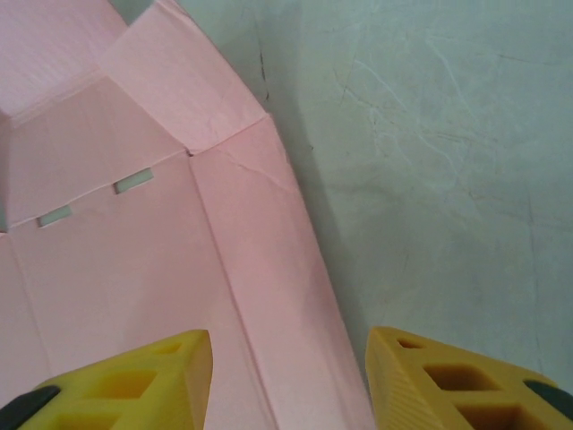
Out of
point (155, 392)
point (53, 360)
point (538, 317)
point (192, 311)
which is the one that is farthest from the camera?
point (53, 360)

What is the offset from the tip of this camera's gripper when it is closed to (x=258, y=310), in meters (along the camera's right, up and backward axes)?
(-0.011, -0.001, -0.041)

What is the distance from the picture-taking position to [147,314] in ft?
0.484

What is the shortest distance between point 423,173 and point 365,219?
0.080ft

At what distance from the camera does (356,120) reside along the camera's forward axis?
0.121m

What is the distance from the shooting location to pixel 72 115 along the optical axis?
0.502 feet

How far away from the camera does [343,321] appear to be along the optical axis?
12.6cm

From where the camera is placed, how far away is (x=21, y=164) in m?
0.162

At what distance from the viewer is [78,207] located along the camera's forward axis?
15.5 centimetres

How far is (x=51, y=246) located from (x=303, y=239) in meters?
0.118

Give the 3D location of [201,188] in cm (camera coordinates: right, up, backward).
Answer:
(-3.2, 1.1, -13.8)

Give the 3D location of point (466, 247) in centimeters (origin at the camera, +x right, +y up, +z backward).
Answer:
(6.0, -1.0, -11.4)

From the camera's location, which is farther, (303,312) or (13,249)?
(13,249)

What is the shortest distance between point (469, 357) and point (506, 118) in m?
0.077

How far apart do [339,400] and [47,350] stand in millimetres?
136

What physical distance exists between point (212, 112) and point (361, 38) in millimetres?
57

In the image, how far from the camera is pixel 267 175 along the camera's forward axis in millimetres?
131

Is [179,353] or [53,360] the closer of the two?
[179,353]

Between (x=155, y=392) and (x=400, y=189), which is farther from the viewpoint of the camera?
(x=400, y=189)

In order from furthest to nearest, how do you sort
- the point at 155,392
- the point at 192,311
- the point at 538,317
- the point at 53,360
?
the point at 53,360 > the point at 192,311 > the point at 538,317 > the point at 155,392

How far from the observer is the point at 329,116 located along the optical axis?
4.87 inches

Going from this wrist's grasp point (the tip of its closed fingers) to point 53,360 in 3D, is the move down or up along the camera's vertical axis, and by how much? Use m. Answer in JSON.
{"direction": "down", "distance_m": 0.032}

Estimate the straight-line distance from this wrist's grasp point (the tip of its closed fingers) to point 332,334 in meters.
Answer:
0.039

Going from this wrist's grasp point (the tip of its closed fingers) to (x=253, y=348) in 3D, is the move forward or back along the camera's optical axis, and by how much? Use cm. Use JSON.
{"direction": "forward", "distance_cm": 4.3}

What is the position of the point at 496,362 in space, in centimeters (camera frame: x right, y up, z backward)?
(4.3, -2.9, -7.0)

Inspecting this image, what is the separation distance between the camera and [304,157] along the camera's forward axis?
0.127m

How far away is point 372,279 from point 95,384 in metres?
0.088
